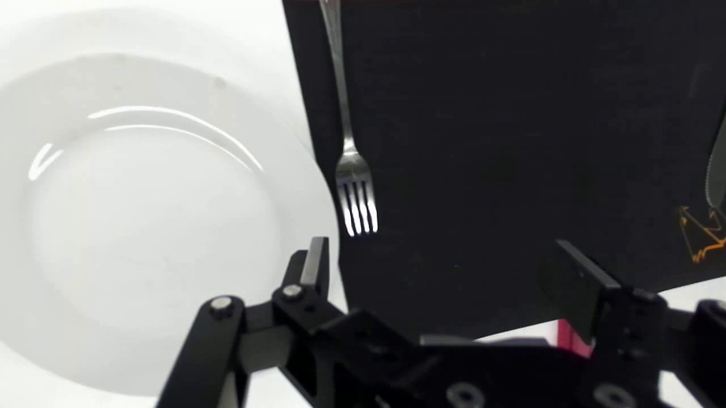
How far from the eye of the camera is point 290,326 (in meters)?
0.104

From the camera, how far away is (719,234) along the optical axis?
1.126 feet

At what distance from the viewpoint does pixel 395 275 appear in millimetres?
307

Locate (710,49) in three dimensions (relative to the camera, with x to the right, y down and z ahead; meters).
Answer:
(0.260, -0.114, 0.286)

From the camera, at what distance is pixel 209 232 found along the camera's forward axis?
0.272 metres

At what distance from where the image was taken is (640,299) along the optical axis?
107 millimetres

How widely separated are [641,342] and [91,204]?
293mm

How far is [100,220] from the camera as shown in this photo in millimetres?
259

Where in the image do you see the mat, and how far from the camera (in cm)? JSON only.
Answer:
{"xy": [482, 142], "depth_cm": 28.2}

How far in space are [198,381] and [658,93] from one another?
1.160ft

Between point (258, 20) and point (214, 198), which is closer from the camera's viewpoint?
point (258, 20)

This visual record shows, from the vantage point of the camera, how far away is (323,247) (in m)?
0.146

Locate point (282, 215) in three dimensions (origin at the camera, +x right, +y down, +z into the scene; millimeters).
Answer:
(-52, 9, 271)

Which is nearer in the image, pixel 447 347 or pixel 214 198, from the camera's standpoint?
pixel 447 347

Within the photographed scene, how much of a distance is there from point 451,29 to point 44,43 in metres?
0.248

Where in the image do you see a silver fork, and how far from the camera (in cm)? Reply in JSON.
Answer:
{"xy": [351, 165], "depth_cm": 27.2}

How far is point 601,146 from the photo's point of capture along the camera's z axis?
11.68 inches

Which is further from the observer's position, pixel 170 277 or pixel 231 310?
pixel 170 277

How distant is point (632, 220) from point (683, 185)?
1.93 inches

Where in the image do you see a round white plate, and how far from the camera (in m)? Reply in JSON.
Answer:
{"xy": [152, 227], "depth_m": 0.265}
